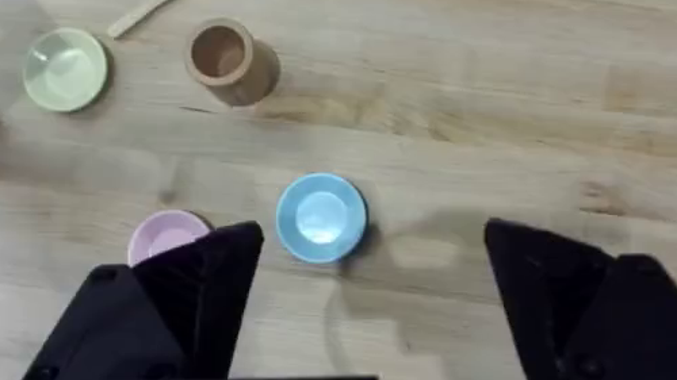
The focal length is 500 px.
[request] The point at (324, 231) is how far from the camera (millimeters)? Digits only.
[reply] 431
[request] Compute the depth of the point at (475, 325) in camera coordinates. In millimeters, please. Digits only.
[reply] 414
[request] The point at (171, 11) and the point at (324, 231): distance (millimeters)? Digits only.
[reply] 255
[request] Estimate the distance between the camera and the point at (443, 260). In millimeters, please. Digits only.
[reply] 423
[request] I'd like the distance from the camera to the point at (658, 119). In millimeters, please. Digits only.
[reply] 414
